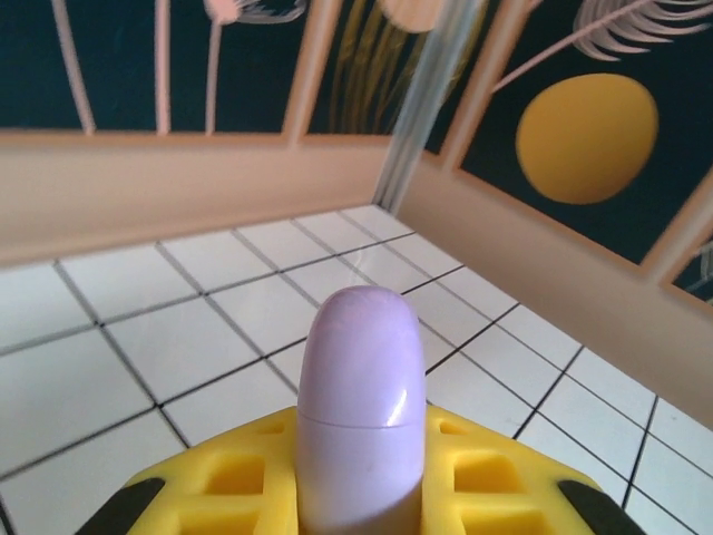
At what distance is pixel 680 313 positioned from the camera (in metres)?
0.580

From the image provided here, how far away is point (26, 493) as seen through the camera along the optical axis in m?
0.253

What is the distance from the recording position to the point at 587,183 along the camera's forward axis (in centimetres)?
62.1

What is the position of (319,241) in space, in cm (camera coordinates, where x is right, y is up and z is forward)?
(-4.8, 4.0, 60.9)

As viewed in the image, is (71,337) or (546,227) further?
(546,227)

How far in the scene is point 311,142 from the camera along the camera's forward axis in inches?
24.71

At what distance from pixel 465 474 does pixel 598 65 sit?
670 mm

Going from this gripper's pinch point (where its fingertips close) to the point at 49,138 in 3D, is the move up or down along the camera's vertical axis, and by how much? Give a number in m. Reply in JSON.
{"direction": "up", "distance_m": 0.151}

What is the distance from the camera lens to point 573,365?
1.800ft

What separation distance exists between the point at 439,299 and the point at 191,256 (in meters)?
0.312

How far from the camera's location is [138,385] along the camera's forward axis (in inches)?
13.18

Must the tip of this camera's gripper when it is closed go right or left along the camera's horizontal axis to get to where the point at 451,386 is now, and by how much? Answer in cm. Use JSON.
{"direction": "right", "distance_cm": 9.7}

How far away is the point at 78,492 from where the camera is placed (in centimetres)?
26.2

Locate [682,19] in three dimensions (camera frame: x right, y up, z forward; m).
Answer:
(0.389, 0.297, 0.518)

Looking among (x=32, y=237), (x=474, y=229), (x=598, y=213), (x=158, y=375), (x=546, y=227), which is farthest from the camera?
(x=474, y=229)

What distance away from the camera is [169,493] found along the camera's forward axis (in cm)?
6.3

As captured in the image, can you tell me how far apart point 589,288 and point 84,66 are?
2.200 feet

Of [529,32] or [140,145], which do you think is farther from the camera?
[529,32]

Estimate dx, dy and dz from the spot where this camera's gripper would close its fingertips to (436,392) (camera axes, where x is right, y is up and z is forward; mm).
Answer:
(78, -86, 336)

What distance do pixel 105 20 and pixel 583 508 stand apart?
0.463 meters

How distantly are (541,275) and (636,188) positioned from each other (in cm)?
17.7

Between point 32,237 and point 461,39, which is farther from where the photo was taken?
point 461,39

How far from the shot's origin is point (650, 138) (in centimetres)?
56.2

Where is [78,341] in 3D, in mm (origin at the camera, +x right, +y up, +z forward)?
(-221, -57, 350)

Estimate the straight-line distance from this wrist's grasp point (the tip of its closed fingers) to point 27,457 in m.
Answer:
0.280

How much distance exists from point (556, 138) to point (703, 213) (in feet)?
0.679

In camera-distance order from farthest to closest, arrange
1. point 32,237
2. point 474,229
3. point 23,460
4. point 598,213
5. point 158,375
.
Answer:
point 474,229, point 598,213, point 32,237, point 158,375, point 23,460
